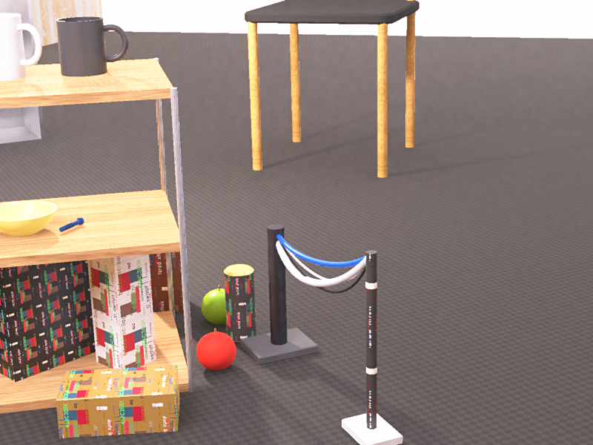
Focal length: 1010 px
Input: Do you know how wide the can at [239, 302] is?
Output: 0.05 m
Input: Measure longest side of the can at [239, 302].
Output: 0.13 m
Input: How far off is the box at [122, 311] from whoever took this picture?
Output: 1.65 m
